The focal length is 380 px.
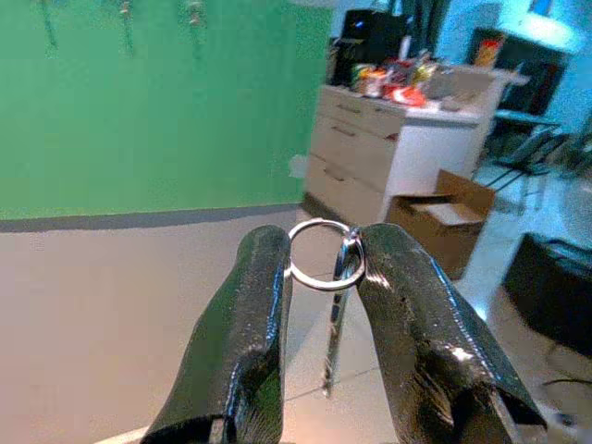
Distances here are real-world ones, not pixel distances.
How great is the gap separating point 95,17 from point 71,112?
120 millimetres

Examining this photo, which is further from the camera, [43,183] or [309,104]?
[309,104]

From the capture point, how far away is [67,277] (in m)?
0.582

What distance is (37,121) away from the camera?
1.547 ft

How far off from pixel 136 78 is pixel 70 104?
0.089 m

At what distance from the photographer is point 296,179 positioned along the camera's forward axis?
698 mm

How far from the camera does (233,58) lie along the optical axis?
1.807ft

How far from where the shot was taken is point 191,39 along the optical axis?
51.3 cm

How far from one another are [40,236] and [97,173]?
12.4 cm

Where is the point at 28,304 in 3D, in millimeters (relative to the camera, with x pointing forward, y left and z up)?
(573, 408, -132)

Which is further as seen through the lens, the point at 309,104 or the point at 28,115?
the point at 309,104

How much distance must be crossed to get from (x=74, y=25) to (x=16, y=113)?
0.128 metres

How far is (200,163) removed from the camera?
59.7 cm

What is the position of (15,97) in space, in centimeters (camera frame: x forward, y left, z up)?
(45.1, 33.6, 14.4)

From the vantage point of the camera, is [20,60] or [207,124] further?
[207,124]

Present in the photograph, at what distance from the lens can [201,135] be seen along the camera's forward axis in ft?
1.893

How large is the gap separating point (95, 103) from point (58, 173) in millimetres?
109

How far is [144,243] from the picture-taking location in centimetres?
61.6

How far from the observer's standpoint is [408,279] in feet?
0.233

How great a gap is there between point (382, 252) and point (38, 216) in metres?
0.580

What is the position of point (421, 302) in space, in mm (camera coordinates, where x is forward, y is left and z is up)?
(66, -22, -15)
